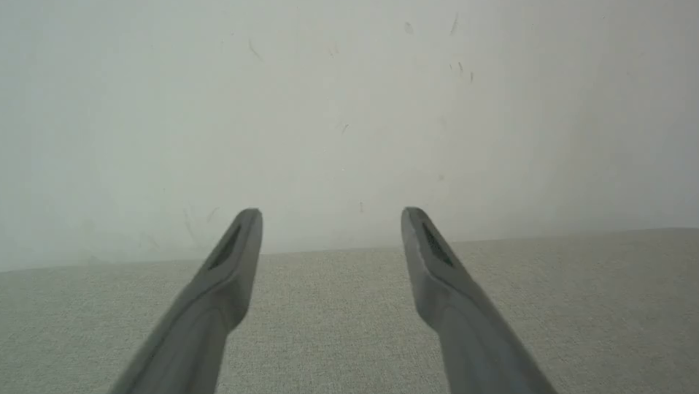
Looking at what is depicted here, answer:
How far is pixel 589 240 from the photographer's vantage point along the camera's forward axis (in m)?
0.421

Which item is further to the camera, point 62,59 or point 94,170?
point 94,170

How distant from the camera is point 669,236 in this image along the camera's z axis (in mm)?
423

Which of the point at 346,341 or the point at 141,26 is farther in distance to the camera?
the point at 141,26

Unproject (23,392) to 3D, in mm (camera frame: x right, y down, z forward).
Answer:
(-233, 141, 253)

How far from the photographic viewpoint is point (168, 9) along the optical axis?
41.2 cm

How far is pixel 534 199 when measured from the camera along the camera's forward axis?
1.975 ft

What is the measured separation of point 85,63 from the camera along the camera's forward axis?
0.427 metres

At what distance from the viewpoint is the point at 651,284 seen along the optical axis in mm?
340

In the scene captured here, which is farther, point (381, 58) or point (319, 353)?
point (381, 58)

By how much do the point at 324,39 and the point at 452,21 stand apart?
0.172m

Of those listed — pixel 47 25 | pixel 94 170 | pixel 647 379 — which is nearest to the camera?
pixel 647 379

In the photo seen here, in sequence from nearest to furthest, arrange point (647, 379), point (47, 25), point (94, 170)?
1. point (647, 379)
2. point (47, 25)
3. point (94, 170)

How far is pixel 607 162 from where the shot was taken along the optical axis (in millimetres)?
589

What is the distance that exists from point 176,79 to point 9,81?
0.210 metres

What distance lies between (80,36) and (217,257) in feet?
1.616

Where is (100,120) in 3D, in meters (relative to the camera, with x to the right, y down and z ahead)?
(-0.333, -0.102, 0.462)

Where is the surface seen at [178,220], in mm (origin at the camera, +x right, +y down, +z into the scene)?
(-259, 35, 541)

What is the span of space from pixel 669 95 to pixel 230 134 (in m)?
0.677

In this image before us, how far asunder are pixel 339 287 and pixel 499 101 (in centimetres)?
35.6

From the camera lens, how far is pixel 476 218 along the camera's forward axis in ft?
1.981

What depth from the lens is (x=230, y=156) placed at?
0.506 m

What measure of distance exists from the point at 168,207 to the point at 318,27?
1.111ft
